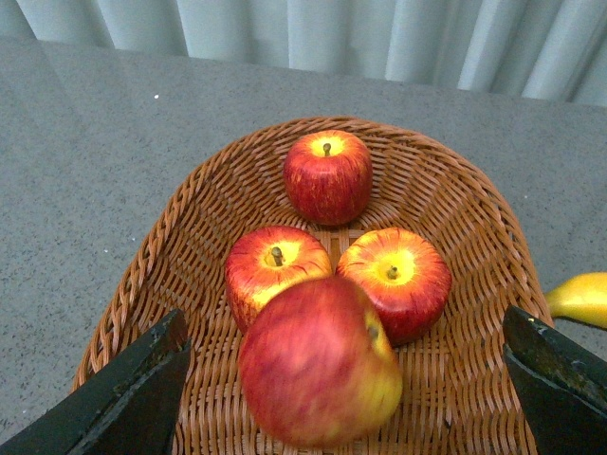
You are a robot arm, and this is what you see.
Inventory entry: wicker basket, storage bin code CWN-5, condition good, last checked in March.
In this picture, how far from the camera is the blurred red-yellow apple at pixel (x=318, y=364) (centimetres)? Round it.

14 cm

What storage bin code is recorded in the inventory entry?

CWN-5

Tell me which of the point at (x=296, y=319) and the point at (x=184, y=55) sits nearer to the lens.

The point at (x=296, y=319)

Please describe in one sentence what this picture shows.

A woven wicker basket holding four red and yellow apples sits on a grey speckled surface, with part of a yellow object visible at the right and dark gripper fingers at the lower edges.

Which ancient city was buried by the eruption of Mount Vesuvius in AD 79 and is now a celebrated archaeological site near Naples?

Pompeii

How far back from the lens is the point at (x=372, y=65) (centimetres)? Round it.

55 cm

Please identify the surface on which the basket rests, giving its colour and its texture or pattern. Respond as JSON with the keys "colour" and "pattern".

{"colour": "grey", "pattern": "speckled"}

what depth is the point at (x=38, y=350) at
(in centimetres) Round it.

27 cm

